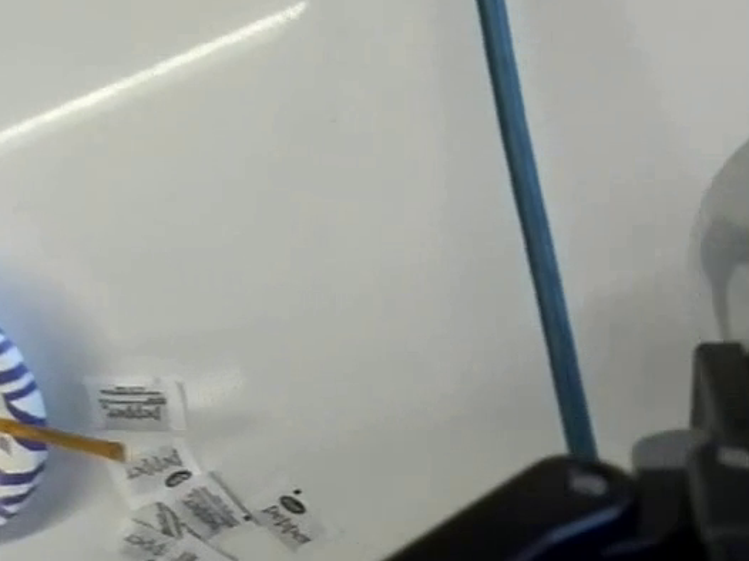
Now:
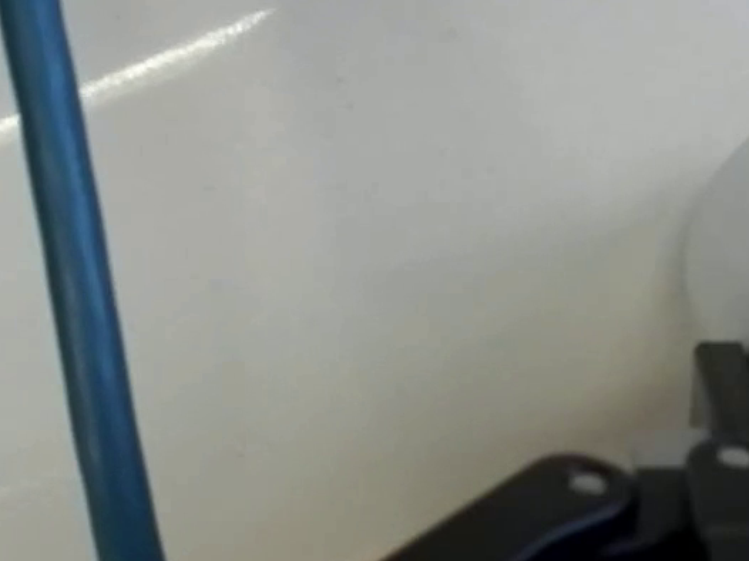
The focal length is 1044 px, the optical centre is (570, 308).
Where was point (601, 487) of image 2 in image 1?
on the gripper
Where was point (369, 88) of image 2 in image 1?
[616, 191]
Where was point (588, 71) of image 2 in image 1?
hidden
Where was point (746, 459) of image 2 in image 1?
on the gripper
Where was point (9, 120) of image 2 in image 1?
[400, 213]
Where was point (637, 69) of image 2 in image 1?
out of view
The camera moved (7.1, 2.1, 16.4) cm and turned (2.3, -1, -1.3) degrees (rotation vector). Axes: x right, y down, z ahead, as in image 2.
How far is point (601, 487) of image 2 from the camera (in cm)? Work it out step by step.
Same point in image 1: it moves with the camera, so can't triangulate
Estimated depth ≈ 11.9 cm
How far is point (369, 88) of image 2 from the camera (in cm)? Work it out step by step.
Same point in image 1: (616, 191)
Lens distortion: small
With the camera's turn undone = (616, 191) rotated by (-2.3, 1, 1.3) degrees = (636, 234)
Parallax in x = 636 - 369 = 267 px
Pixels from centre = 636 - 570 = 66 px
Depth = (focal length * move right - pixels from centre * move ahead) / parallax = (1044 * 7.1 - 66 * 16.4) / 267 = (7412.4 - 1082.4) / 267 = 6330 / 267 = 23.7 cm
